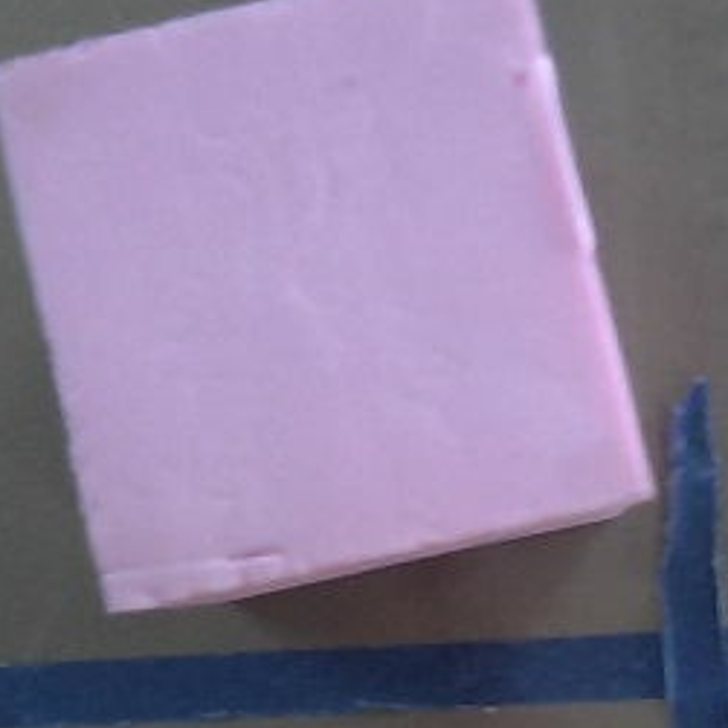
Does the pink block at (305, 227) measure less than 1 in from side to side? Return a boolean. False
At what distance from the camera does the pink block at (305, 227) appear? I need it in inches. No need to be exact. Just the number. 6
